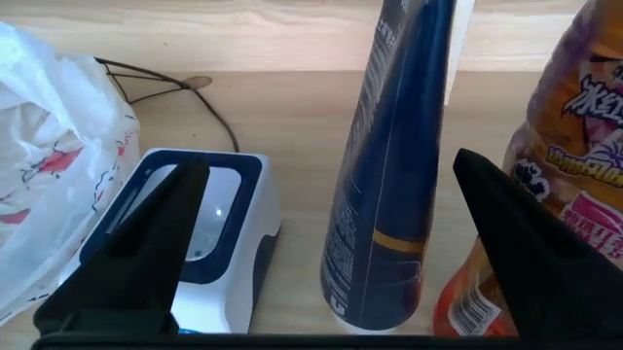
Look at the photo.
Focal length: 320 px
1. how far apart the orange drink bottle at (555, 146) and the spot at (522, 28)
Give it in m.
Roughly 0.394 meters.
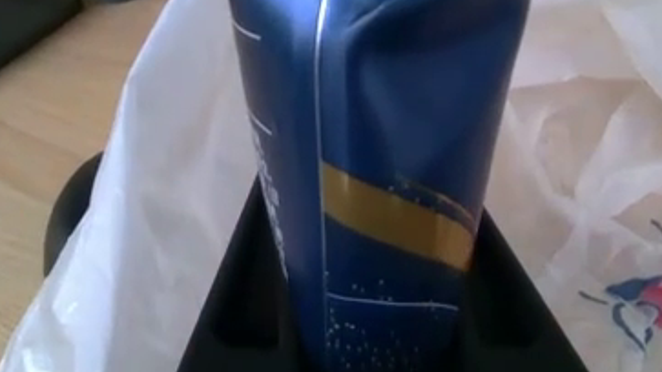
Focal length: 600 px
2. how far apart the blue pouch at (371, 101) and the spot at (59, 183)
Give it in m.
Roughly 0.252 meters.
